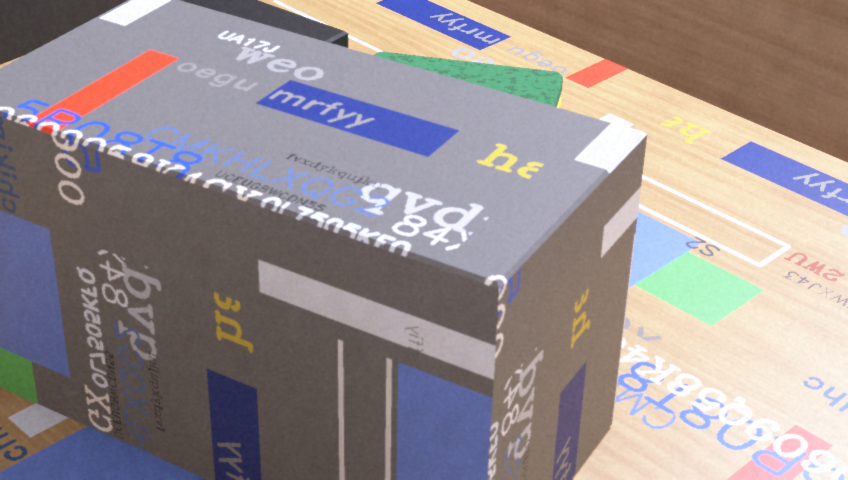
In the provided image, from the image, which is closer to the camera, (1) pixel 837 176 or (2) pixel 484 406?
(2) pixel 484 406

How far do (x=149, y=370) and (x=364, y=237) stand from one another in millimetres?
75

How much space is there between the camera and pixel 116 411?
1.074ft

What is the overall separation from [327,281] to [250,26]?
0.087m

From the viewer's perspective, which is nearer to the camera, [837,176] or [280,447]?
[280,447]

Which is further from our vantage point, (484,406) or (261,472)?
(261,472)

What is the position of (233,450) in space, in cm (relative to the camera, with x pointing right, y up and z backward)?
(-4.0, -4.4, -31.2)

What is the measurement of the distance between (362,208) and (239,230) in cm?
2.5

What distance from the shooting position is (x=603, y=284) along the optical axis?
0.303 m

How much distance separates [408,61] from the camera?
44.0 centimetres

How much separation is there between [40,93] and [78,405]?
7.3cm

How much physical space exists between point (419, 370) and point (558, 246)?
1.35 inches

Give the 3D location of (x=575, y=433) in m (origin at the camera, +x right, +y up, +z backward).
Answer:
(0.032, -0.041, -0.317)

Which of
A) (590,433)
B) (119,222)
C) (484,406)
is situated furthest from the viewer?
(590,433)

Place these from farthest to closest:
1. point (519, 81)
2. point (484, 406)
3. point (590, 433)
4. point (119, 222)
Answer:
point (519, 81)
point (590, 433)
point (119, 222)
point (484, 406)

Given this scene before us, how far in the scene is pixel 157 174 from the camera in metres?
0.283

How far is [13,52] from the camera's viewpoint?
49.0 centimetres

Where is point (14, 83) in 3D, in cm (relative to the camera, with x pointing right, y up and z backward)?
(-8.6, 3.3, -31.0)

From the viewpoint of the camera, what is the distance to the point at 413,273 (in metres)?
0.261

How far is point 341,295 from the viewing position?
10.75 inches

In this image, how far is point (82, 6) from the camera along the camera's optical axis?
0.505 meters

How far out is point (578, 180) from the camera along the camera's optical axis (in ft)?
0.925

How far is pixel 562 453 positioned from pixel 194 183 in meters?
0.098
